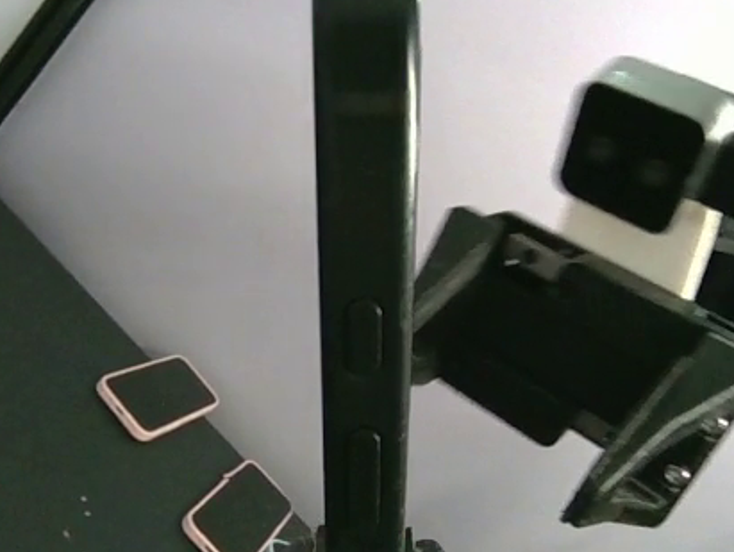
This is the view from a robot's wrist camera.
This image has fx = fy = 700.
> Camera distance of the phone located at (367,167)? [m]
Looks like 0.058 m.
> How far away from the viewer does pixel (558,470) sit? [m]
Around 0.775 m.
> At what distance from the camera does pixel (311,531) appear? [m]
It's 0.757 m away.
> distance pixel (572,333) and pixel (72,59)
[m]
0.738 m or so.
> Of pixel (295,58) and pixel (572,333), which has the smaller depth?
Pixel (572,333) is nearer.
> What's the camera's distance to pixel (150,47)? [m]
Estimated at 0.786 m.
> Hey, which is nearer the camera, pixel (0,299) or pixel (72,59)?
Should be pixel (0,299).
